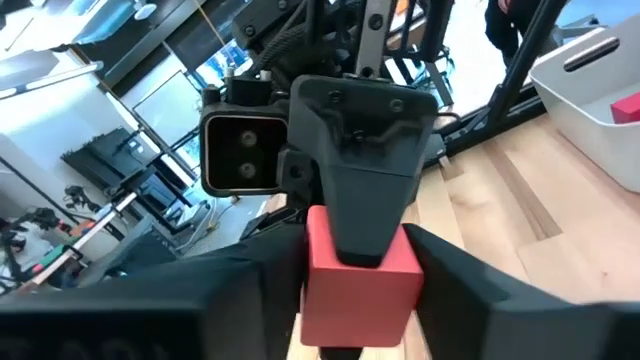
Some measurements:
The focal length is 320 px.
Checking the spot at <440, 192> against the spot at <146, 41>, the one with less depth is the spot at <440, 192>.
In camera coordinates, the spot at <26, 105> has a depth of 12.7 ft.
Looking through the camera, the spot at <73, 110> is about 14.0 ft away.
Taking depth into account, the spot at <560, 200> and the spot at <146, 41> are 17.3 ft apart.
